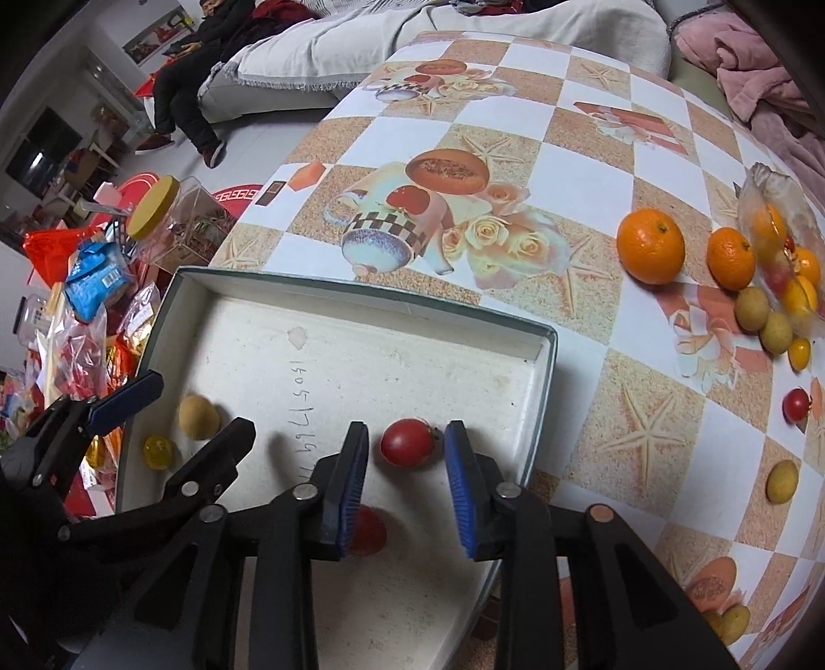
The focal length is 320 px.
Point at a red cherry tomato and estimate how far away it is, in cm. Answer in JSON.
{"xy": [408, 440], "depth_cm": 11.7}
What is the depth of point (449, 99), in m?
0.196
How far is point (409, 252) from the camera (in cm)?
16.2
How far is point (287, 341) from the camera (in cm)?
15.9
